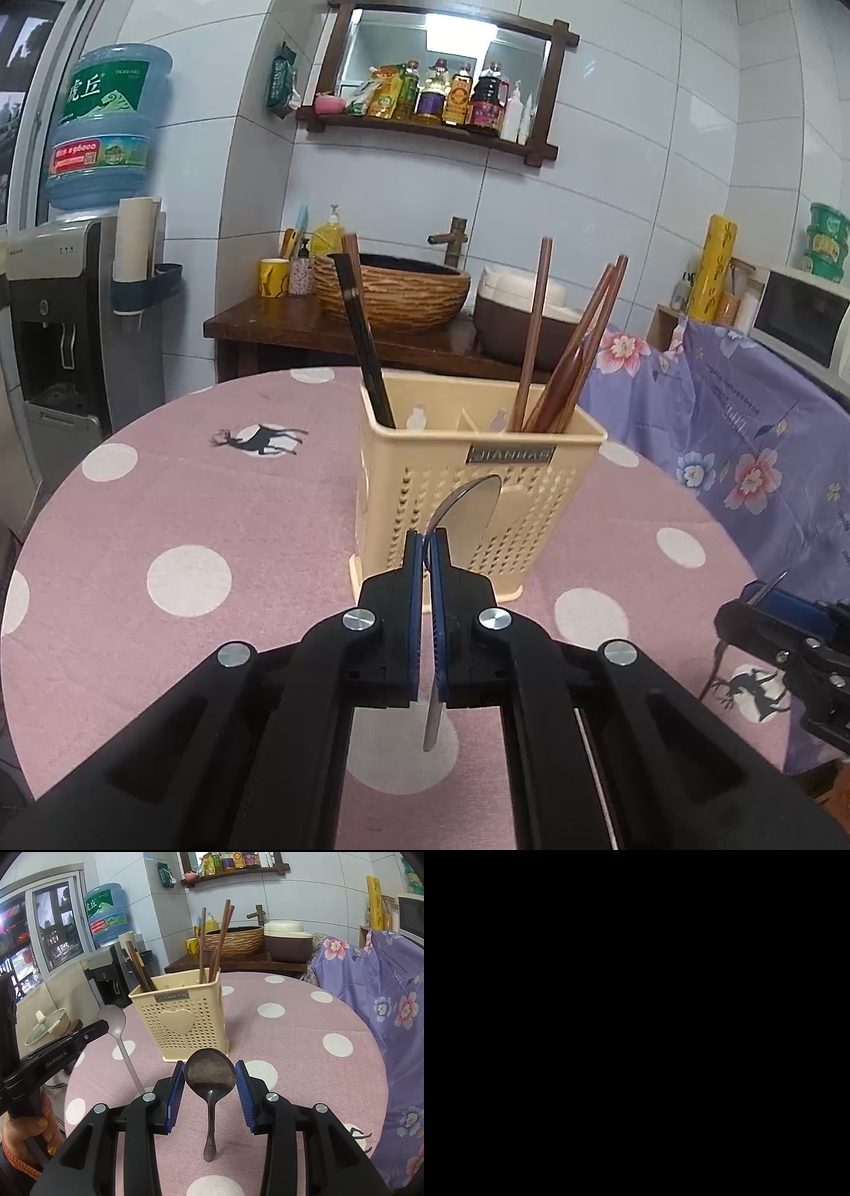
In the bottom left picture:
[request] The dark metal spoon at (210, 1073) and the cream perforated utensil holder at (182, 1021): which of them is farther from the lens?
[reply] cream perforated utensil holder
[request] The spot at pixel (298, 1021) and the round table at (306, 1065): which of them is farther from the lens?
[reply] spot at pixel (298, 1021)
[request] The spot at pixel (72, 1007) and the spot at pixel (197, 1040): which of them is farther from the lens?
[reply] spot at pixel (72, 1007)
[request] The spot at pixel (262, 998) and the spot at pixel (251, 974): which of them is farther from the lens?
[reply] spot at pixel (251, 974)
